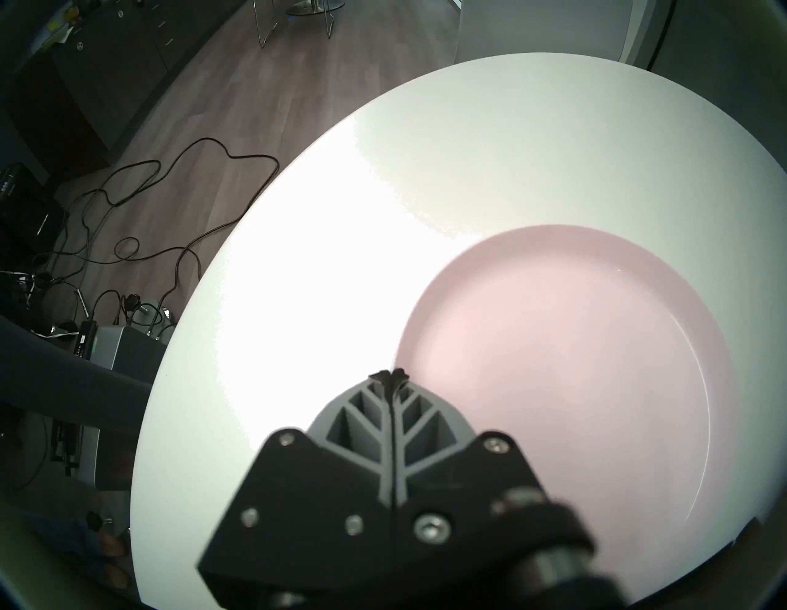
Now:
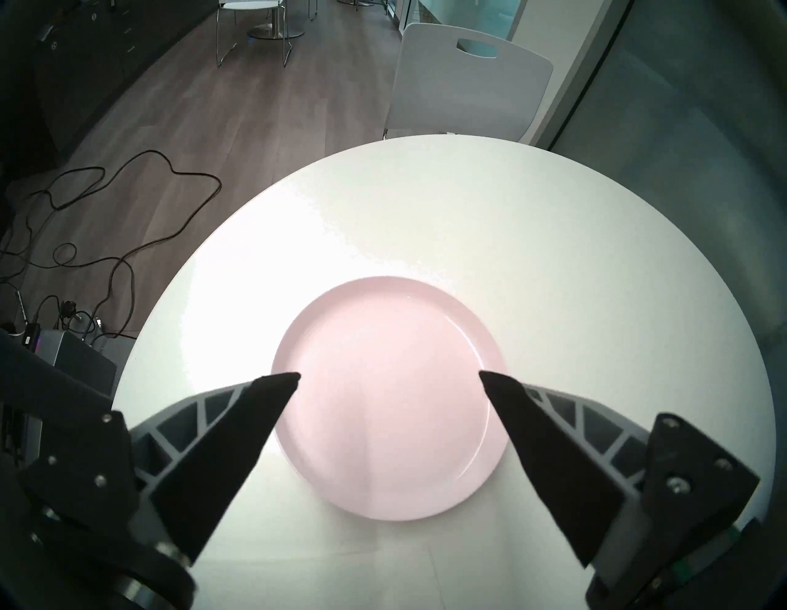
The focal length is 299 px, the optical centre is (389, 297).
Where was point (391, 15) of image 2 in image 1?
out of view
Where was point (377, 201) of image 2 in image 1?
[490, 126]
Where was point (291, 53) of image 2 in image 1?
[334, 24]
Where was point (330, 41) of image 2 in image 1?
[372, 7]
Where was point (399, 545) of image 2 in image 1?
out of view
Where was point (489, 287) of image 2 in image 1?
[672, 241]
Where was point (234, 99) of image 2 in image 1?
[282, 77]
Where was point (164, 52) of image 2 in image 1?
[204, 42]
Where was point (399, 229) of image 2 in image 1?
[531, 161]
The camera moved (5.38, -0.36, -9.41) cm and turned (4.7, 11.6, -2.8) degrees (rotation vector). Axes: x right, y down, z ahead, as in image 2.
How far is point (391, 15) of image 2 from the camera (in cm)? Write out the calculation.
Same point in image 1: out of view, so can't triangulate
Depth by eye ≈ 350.9 cm
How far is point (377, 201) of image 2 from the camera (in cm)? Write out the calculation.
Same point in image 1: (490, 126)
Lens distortion: too large to triangulate
Depth by eye ≈ 35.0 cm
